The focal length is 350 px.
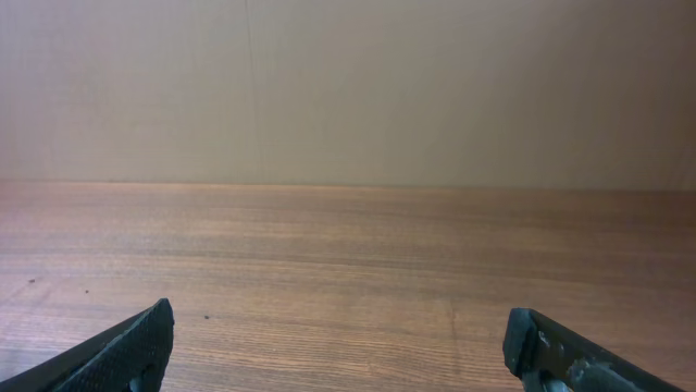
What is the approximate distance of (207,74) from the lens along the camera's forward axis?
0.584 m

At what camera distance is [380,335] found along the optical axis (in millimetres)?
328

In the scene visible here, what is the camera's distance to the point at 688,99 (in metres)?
0.521

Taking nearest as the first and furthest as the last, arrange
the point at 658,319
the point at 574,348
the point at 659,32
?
the point at 574,348 → the point at 658,319 → the point at 659,32

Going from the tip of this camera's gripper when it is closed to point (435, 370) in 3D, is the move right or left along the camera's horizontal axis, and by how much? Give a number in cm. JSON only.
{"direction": "right", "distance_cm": 7.6}

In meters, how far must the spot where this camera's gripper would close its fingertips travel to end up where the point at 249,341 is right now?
0.267

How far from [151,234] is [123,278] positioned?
9.9 cm

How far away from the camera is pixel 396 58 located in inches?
21.33

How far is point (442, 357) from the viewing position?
304 mm

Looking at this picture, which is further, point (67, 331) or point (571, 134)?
point (571, 134)

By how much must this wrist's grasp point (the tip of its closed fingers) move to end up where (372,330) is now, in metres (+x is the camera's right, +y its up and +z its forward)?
(0.027, -0.093, 0.239)

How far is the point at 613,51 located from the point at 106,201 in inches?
33.07

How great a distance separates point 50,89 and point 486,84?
29.55 inches

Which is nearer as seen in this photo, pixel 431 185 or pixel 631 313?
pixel 631 313

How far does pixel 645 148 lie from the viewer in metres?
0.559

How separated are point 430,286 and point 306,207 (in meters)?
0.251

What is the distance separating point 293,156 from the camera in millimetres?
631

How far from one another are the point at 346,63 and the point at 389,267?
325 millimetres

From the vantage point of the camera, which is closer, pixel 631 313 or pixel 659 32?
pixel 631 313

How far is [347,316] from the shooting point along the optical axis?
352 millimetres

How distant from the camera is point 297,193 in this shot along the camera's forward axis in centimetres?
61.5

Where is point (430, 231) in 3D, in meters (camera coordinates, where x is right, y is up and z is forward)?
(0.119, -0.050, 0.491)

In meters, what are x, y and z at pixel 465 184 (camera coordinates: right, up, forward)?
(0.214, 0.019, 0.619)

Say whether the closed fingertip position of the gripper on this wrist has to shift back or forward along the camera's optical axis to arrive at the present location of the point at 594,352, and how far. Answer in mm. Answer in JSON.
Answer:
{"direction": "back", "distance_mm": 26}

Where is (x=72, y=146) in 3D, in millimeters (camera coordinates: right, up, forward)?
(-522, 93, 669)

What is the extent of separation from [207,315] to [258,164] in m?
0.339

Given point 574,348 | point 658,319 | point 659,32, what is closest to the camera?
point 574,348
